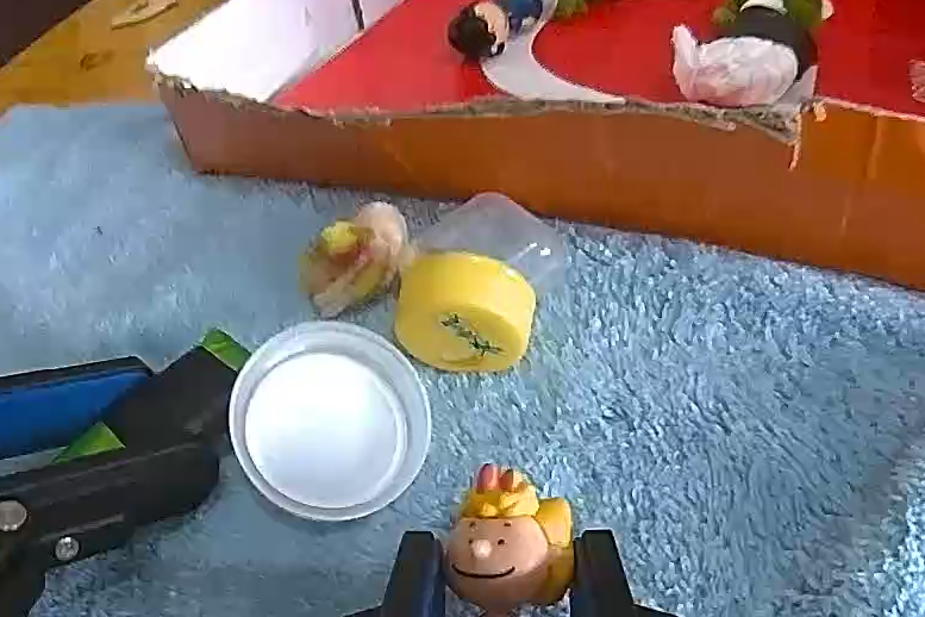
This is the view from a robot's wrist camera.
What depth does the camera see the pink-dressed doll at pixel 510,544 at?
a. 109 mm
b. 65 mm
a
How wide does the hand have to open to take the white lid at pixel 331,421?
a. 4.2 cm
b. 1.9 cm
a
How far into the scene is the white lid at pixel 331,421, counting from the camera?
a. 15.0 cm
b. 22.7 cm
a
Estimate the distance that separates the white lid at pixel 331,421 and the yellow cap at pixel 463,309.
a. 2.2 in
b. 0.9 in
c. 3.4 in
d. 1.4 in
d
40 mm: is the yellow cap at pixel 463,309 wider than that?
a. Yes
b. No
b
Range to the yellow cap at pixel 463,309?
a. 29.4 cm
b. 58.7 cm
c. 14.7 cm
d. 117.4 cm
c
